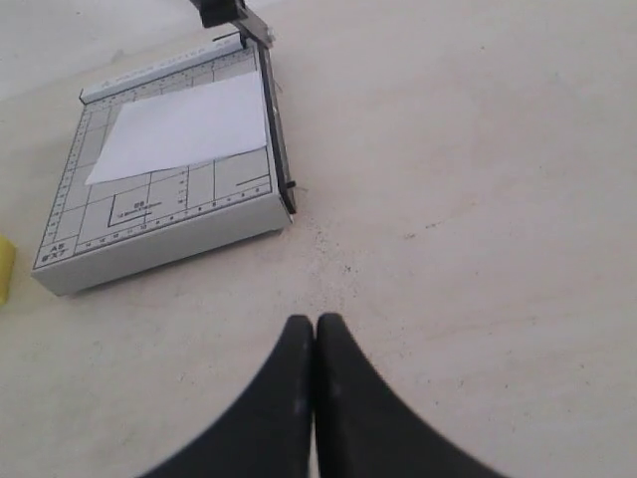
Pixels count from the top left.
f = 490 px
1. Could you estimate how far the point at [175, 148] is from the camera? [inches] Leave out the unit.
14.6
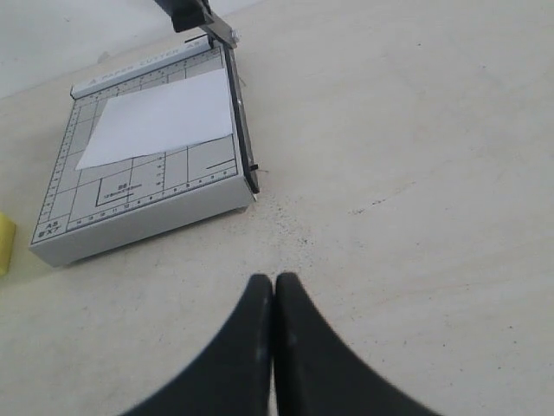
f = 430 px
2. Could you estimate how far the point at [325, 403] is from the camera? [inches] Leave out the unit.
2.4
